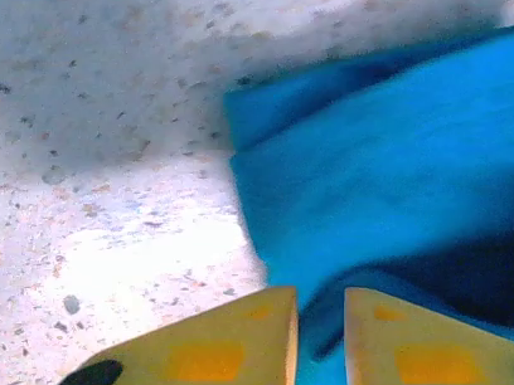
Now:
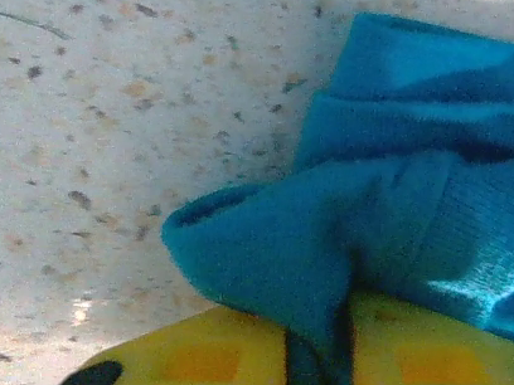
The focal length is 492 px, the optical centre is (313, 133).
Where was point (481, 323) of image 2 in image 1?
moved
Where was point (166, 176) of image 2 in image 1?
out of view
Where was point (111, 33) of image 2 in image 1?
out of view
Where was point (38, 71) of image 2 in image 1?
out of view
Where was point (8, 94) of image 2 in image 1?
out of view
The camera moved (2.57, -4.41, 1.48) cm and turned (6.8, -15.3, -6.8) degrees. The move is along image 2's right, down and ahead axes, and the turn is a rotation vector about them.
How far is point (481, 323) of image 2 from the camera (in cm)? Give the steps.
Same point in image 1: it moved, so can't triangulate
Depth ~ 8.0 cm
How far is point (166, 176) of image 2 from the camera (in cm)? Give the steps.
Same point in image 1: out of view, so can't triangulate
Depth ~ 8.3 cm
